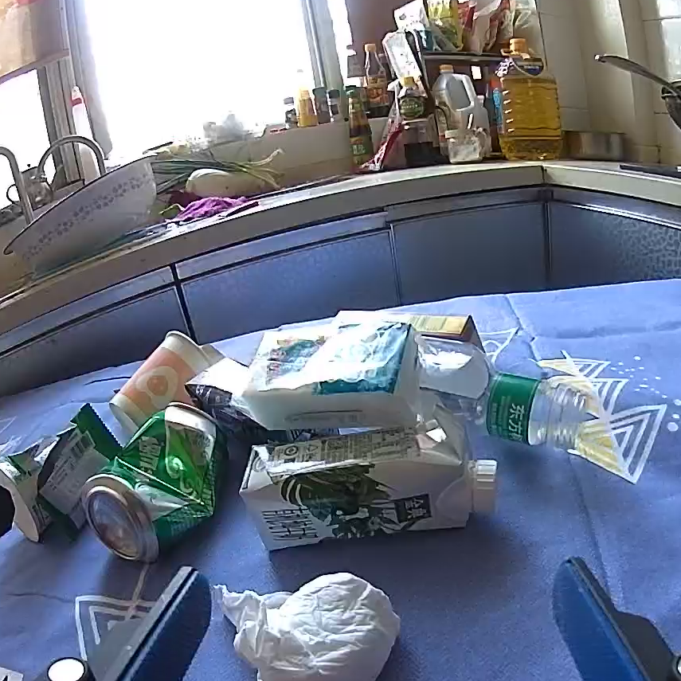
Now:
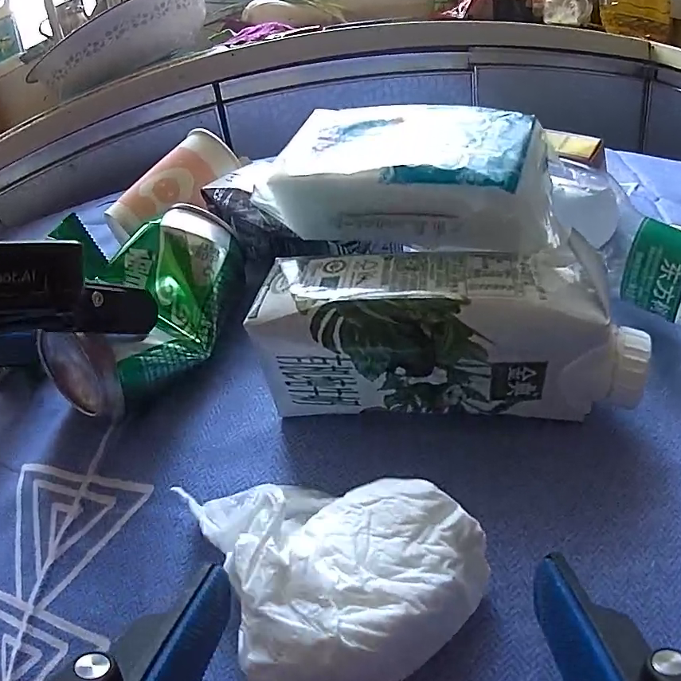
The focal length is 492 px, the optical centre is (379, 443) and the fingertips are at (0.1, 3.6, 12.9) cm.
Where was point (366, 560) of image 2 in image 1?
[322, 625]
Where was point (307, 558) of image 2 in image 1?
[289, 631]
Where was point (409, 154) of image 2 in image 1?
[329, 371]
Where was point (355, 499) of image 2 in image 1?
[307, 591]
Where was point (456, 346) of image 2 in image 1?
[370, 493]
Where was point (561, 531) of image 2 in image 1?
[454, 595]
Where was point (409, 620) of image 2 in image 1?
[355, 654]
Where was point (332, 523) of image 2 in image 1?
[296, 607]
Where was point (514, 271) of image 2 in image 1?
[401, 440]
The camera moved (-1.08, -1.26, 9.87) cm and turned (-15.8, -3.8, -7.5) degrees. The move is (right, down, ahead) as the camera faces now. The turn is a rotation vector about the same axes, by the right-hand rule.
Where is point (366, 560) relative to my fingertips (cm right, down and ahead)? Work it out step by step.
Match in image 1: (322, 625)
Lens distortion: too large to triangulate
Depth by eye ≈ 11.6 cm
Right of the camera = (x - centre x) * depth / focal length = (366 - 379) * 11.6 / 492 = -0.3 cm
Down from the camera = (y - centre y) * depth / focal length = (560 - 443) * 11.6 / 492 = 2.8 cm
From the fingertips = (right, down, depth) - fingertips = (-0.3, 2.8, 11.6) - (0.1, 3.6, 12.9) = (-0.4, -0.8, -1.3) cm
Between the fingers? maybe
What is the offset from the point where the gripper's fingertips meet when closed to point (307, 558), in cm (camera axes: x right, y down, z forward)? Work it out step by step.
Match in image 1: (289, 631)
Lens distortion: too large to triangulate
Depth by eye ≈ 11.3 cm
Right of the camera = (x - centre x) * depth / focal length = (307 - 379) * 11.3 / 492 = -1.7 cm
Down from the camera = (y - centre y) * depth / focal length = (558 - 443) * 11.3 / 492 = 2.6 cm
From the fingertips = (right, down, depth) - fingertips = (-1.7, 2.6, 11.3) - (0.1, 3.6, 12.9) = (-1.8, -1.0, -1.6) cm
Between the fingers? maybe
